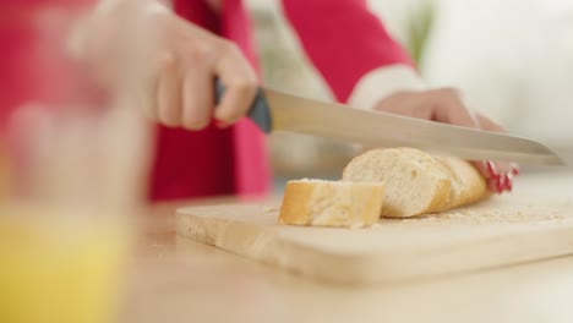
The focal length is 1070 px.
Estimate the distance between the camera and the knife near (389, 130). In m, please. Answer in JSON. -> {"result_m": 0.717}
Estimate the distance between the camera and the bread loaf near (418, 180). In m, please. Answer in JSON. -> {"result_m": 0.682}
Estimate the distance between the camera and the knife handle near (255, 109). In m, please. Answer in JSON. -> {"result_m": 0.729}
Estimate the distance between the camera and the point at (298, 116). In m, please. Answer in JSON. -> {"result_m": 0.726}
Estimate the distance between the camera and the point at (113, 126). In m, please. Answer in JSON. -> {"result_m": 0.333}
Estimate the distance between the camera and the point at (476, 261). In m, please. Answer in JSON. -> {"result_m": 0.571}
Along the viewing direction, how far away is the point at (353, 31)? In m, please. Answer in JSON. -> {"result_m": 0.993}
